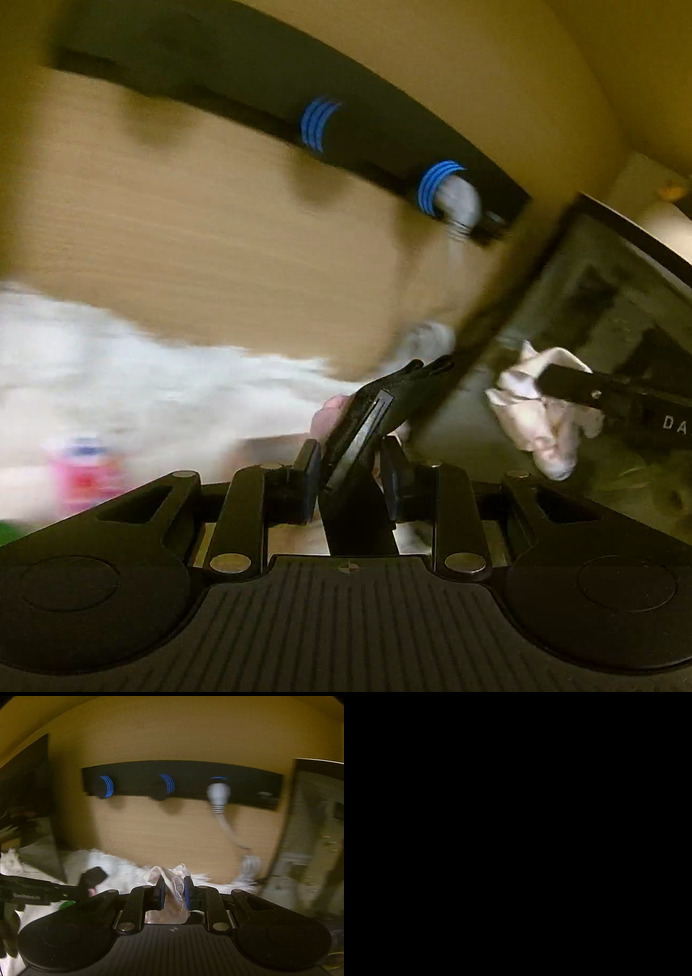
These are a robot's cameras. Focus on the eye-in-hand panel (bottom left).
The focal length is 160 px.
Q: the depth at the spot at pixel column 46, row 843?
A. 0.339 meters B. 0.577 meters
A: A
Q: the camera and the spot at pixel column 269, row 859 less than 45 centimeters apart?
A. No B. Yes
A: B
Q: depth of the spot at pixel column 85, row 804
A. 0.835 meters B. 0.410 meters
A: B
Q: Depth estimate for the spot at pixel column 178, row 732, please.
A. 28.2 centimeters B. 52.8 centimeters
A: A
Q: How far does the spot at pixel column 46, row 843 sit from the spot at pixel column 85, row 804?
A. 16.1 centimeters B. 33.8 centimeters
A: A
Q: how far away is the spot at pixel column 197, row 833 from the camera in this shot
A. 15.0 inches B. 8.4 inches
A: A
